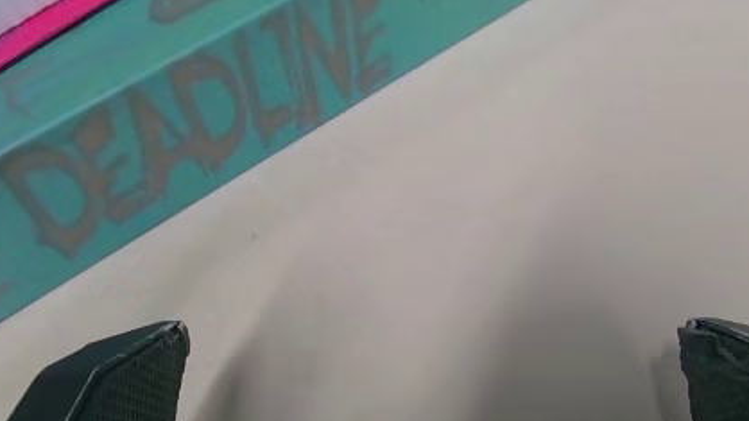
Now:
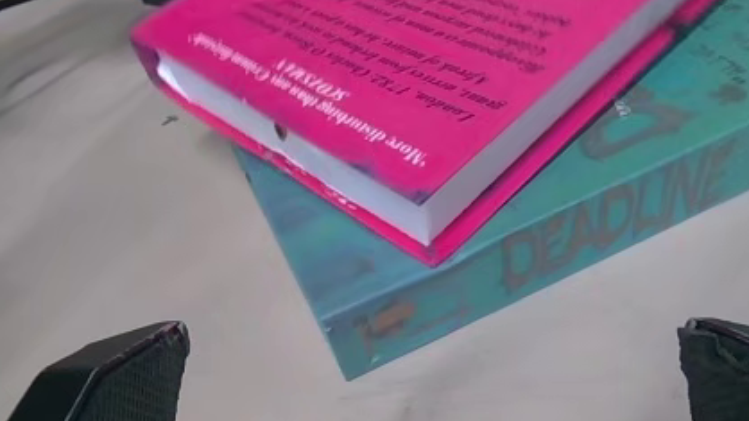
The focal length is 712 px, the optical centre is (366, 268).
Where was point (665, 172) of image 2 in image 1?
[279, 30]
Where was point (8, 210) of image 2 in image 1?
out of view
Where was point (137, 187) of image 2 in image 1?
out of view
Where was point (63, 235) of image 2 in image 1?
out of view
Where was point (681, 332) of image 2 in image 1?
on the gripper
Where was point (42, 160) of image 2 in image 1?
out of view
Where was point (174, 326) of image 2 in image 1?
on the gripper
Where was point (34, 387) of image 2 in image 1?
on the gripper
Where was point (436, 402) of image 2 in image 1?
out of view
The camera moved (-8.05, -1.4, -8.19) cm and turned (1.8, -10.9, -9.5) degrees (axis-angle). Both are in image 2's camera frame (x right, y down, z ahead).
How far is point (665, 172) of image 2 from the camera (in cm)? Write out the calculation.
Match in image 1: (279, 30)
Lens distortion: small
Without the rotation = (279, 30) rotated by (-1.8, 10.9, 9.5) degrees = (453, 55)
Shift in x = 453 - 665 = -212 px
Pixels from centre = 453 - 366 = 87 px
Depth = (focal length * move right - pixels from centre * move ahead) / shift = (712 * (-8.05) - 87 * (-8.19)) / (-212) = (-5731.6 - (-712.53)) / (-212) = -5019.07 / (-212) = 23.7 cm
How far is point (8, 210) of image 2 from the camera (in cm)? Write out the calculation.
Match in image 1: out of view, so can't triangulate
Estimated depth ~ 34.3 cm
